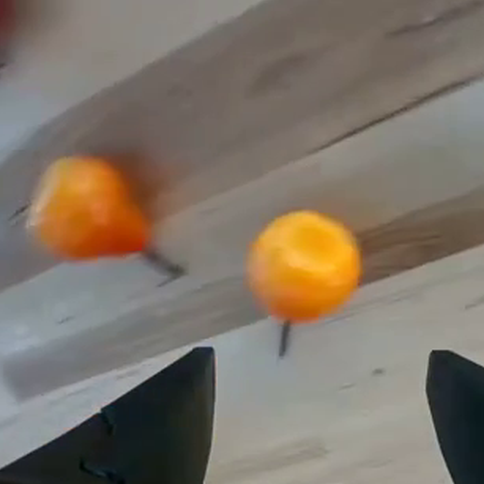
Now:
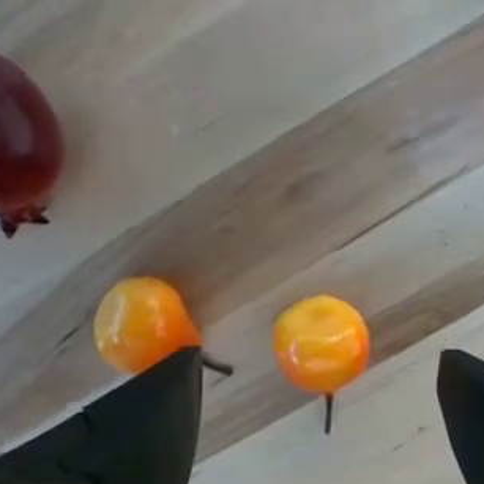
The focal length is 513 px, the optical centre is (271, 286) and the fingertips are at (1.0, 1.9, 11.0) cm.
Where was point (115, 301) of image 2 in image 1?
[51, 177]
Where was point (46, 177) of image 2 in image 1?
out of view
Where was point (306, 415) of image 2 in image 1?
[260, 332]
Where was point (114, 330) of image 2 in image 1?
[45, 208]
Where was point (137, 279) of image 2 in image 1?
[78, 159]
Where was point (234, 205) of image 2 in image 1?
[200, 83]
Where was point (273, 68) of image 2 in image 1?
out of view
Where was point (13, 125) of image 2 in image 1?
out of view
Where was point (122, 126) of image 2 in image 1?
out of view
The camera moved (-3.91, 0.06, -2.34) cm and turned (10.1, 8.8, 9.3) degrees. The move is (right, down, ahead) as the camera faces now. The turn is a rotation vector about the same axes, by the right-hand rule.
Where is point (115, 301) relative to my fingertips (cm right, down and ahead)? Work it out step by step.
In image 1: (51, 177)
Lens distortion: small
Without the rotation = (51, 177) rotated by (-10.1, -8.8, -9.3) degrees = (-54, 309)
Parallax in x = -54 - 115 = -169 px
Pixels from centre = -54 - 271 = -325 px
Depth = (focal length · move right - pixels from centre · move ahead) / parallax = (513 · (-3.91) - (-325) · (-2.34)) / (-169) = (-2005.83 - 760.5) / (-169) = -2766.33 / (-169) = 16.4 cm
Right of the camera = (x - centre x) · depth / focal length = (115 - 271) · 16.4 / 513 = -5.0 cm
Down from the camera = (y - centre y) · depth / focal length = (301 - 286) · 16.4 / 513 = 0.5 cm
From the fingertips = (right, down, depth) - fingertips = (-5.0, 0.5, 16.4) - (1.0, 1.9, 11.0) = (-6.0, -1.4, 5.4) cm
Between the fingers? no
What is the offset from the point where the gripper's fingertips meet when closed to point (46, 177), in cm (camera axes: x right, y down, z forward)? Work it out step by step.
In image 1: out of view, so can't triangulate
Depth by eye ≈ 15.7 cm
Right of the camera = (x - centre x) · depth / focal length = (46 - 271) · 15.7 / 513 = -6.9 cm
Down from the camera = (y - centre y) · depth / focal length = (177 - 286) · 15.7 / 513 = -3.3 cm
From the fingertips = (right, down, depth) - fingertips = (-6.9, -3.3, 15.7) - (1.0, 1.9, 11.0) = (-7.9, -5.2, 4.7) cm
Between the fingers? no
